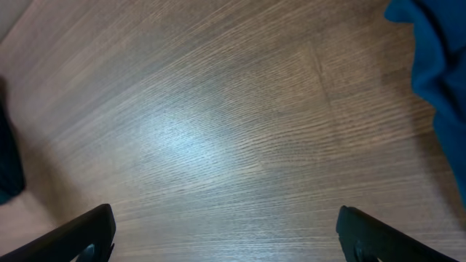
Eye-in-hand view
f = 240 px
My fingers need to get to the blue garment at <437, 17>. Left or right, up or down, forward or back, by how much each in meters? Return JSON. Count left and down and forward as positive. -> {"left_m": -0.117, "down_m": -0.074, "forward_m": 0.077}
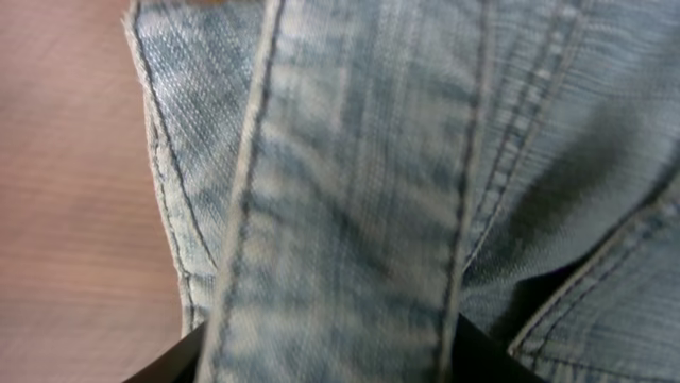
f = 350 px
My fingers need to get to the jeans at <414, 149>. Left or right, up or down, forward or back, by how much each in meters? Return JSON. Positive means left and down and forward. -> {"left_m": -0.018, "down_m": -0.045, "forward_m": 0.007}
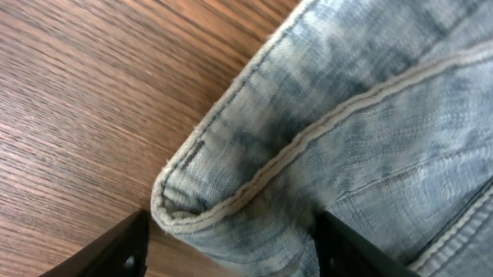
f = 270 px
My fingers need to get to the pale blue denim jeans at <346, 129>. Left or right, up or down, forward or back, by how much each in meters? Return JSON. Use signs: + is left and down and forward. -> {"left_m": -0.040, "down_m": -0.032, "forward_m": 0.012}
